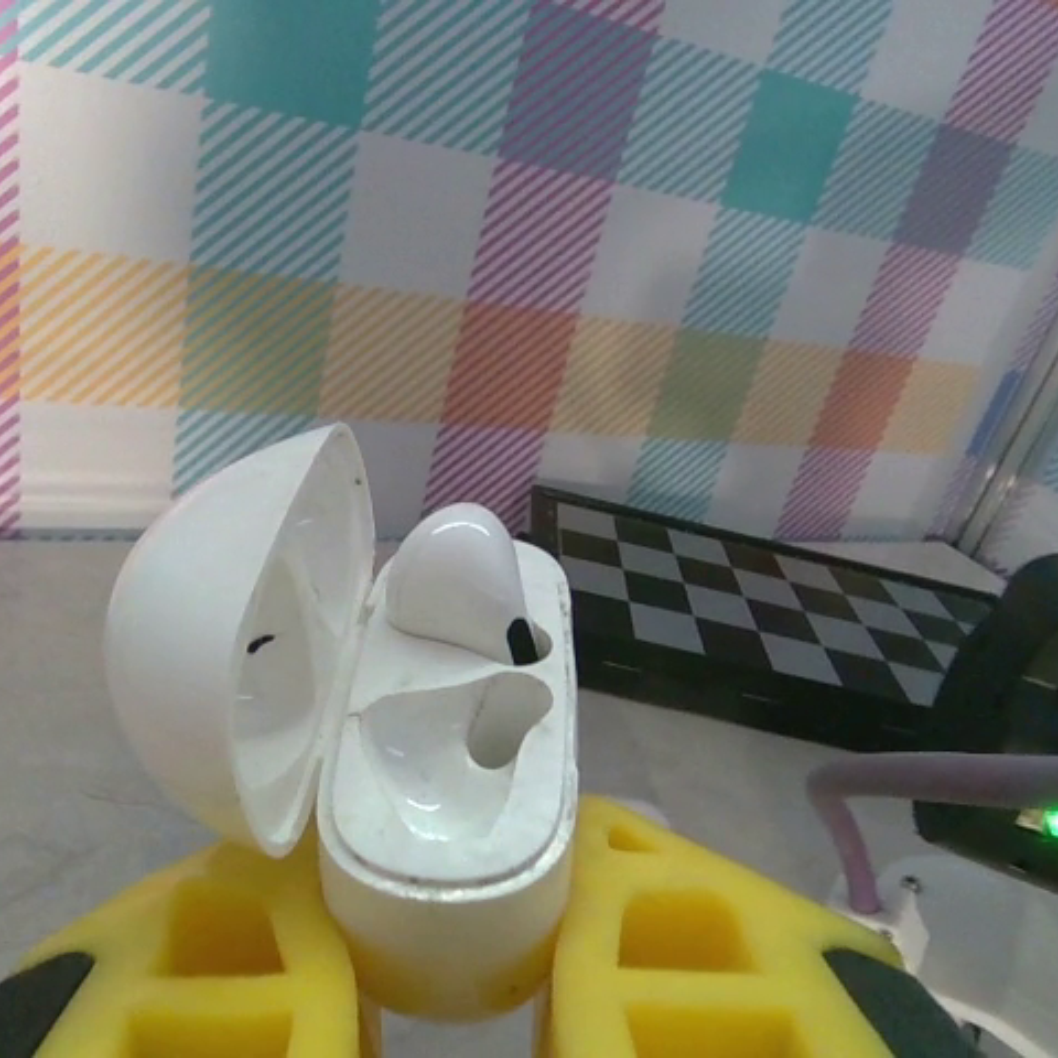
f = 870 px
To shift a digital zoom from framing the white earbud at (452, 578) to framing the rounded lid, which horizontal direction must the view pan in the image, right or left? left
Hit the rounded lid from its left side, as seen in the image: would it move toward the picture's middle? yes
